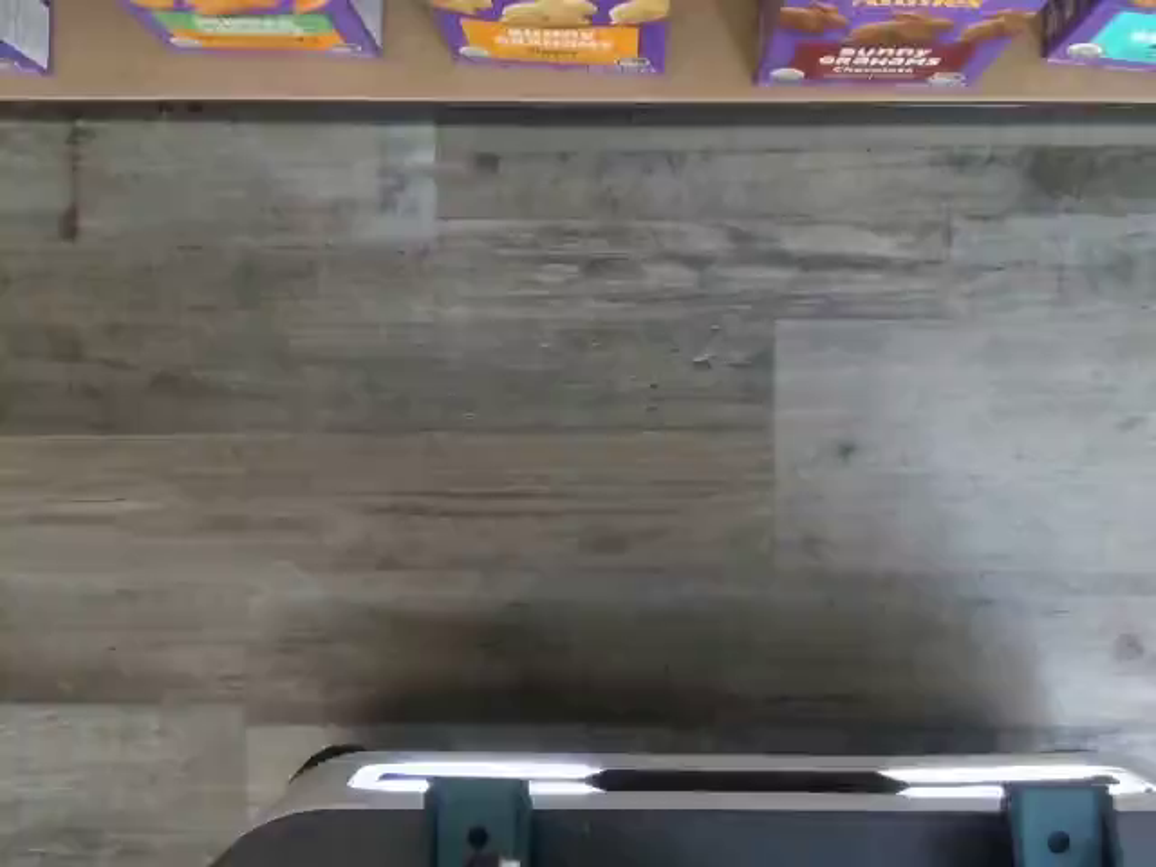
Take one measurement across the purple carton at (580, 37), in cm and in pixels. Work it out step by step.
Actual size ≈ 13.6 cm
Edges: (445, 37), (665, 37)
Size in the image = 665 − 445 = 220 px
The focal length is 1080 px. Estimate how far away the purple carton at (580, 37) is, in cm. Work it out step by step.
Distance = focal length × actual size ÷ size in the image = 1080 × 13.6 ÷ 220 = 66.8 cm
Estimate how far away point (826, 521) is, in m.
0.790
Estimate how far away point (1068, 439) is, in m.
0.785
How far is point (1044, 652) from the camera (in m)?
0.787
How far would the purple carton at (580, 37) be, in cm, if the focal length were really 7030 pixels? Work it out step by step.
Distance = focal length × actual size ÷ size in the image = 7030 × 13.6 ÷ 220 = 434.6 cm
